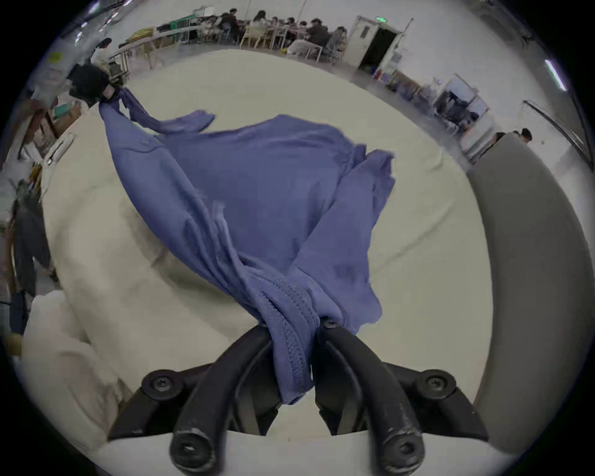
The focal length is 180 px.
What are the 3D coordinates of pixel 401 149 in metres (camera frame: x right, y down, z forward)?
(0.355, -0.304, 0.487)

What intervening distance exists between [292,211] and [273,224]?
38mm

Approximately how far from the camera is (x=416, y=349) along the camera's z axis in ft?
0.731

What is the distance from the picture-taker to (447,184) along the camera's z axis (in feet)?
1.694

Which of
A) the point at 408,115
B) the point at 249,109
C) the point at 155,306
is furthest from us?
the point at 408,115

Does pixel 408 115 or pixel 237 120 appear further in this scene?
pixel 408 115

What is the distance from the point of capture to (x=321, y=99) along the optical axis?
0.498m

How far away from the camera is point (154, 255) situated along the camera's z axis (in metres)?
0.188

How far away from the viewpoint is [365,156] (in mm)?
371

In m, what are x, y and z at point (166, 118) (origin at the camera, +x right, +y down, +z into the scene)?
(-0.334, -0.304, 0.295)

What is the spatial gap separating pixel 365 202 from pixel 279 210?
6.18 inches

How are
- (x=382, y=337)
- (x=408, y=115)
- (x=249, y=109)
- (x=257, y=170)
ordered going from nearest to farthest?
(x=382, y=337) → (x=257, y=170) → (x=249, y=109) → (x=408, y=115)

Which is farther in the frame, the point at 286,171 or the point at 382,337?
the point at 286,171

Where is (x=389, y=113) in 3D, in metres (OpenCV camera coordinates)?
(0.464, -0.627, 0.661)

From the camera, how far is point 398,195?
36.3 centimetres

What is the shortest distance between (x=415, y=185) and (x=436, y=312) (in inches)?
13.34

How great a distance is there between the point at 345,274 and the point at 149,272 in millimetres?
265

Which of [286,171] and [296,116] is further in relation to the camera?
[296,116]

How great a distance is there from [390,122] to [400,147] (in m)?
0.213

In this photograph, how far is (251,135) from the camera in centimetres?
31.1

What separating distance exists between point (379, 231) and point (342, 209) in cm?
11.3

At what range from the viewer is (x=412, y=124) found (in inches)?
28.83

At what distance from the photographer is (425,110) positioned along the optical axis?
11.241 feet
